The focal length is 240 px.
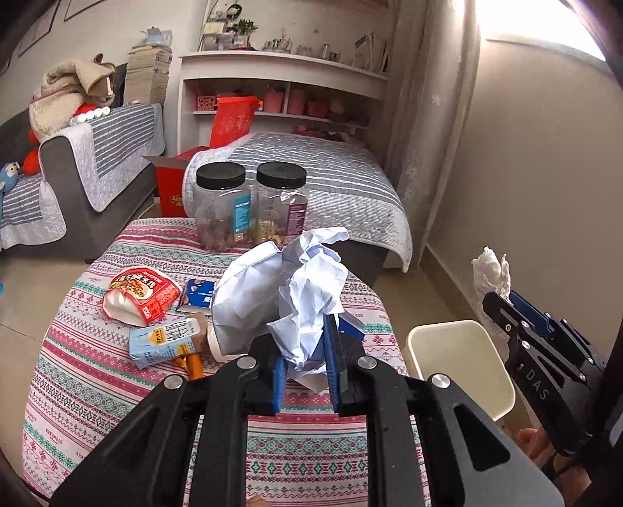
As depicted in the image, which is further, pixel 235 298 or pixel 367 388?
pixel 235 298

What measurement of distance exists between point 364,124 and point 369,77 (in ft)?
1.353

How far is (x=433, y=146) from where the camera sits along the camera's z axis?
1.983 ft

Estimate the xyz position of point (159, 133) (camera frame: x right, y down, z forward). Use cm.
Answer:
(-78.1, -66.2, 97.3)

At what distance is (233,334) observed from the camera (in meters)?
0.123

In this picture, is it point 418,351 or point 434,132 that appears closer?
point 418,351

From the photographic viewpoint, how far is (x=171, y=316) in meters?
0.326

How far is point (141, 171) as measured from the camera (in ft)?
2.889

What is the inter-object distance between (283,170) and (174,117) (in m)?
1.141

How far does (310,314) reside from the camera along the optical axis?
0.100 meters

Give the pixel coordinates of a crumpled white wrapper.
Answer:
[491,273]

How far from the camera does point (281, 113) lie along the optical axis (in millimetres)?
1105

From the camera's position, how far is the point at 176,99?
0.981 m

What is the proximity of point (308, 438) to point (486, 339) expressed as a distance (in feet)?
1.349

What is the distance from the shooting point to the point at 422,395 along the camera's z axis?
0.064m

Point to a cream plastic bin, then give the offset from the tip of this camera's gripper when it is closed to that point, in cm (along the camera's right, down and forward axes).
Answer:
(460, 359), offset (35.5, 20.0, 30.6)

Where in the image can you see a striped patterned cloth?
(78, 374)

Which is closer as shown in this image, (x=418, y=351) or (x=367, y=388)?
(x=367, y=388)

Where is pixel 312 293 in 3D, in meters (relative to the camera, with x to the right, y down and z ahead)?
(0.003, 0.015, 0.103)

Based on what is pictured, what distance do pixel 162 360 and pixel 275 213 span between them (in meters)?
0.310
